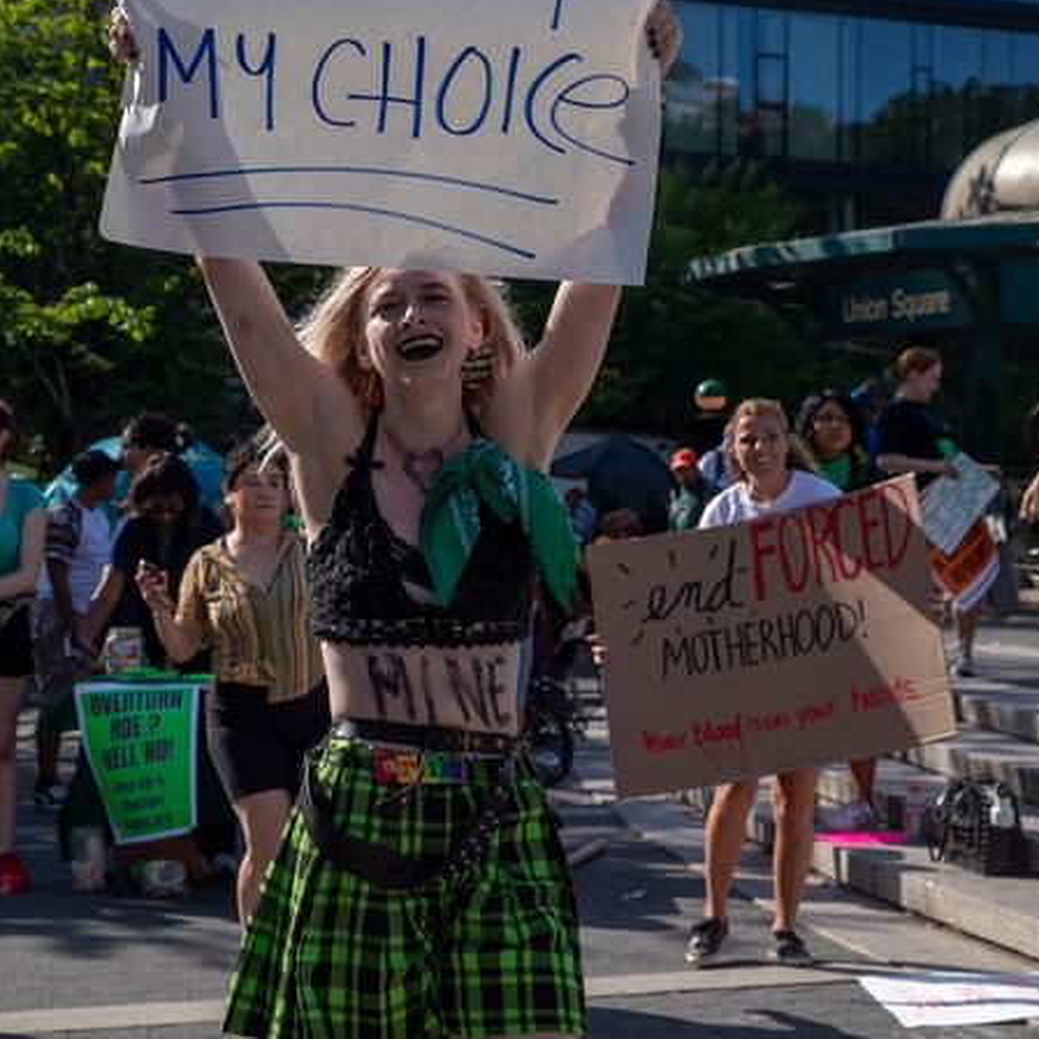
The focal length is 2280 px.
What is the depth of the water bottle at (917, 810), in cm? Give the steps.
Edges: (918, 777), (911, 842)
Actual size ≈ 26.6 cm
Size in the image = √((918 − 911)² + (842 − 777)²) = 65 px
Distance from the camera = focal length × actual size ÷ size in the image = 2280 × 26.6 ÷ 65 = 933.0 cm
